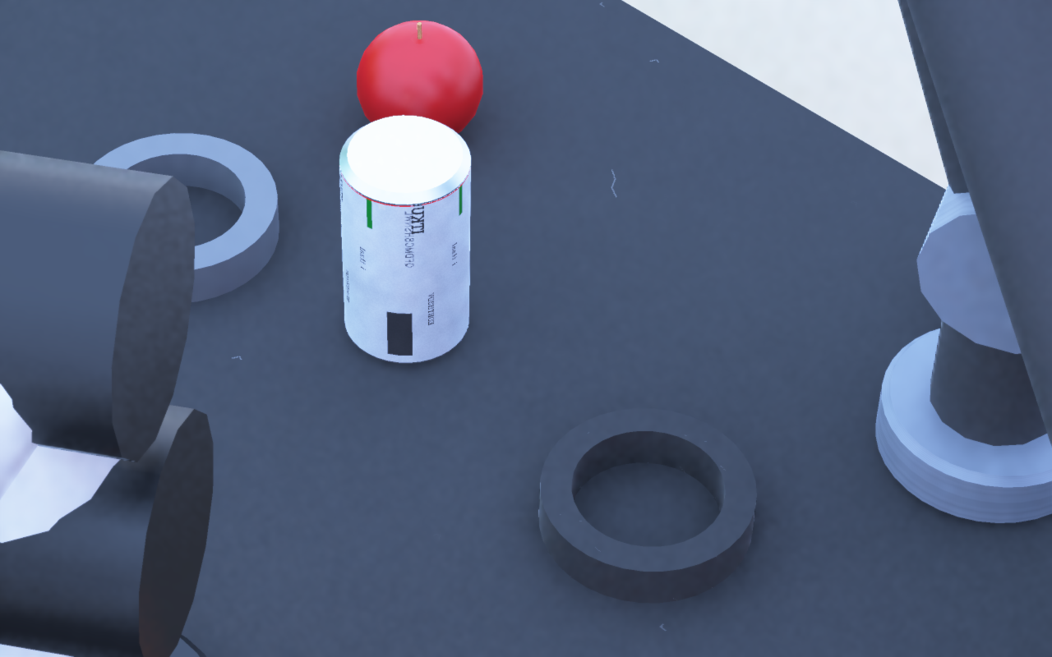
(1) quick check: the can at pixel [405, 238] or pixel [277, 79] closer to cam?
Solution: the can at pixel [405, 238]
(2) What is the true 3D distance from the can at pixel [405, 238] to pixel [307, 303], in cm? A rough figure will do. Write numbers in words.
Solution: twelve centimetres
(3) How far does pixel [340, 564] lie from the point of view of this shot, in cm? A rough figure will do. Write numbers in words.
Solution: one hundred thirty-seven centimetres
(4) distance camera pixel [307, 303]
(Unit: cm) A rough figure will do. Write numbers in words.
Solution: one hundred fifty centimetres
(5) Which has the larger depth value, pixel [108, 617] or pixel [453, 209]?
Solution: pixel [453, 209]
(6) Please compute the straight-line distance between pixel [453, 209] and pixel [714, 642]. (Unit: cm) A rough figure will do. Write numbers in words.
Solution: twenty-five centimetres
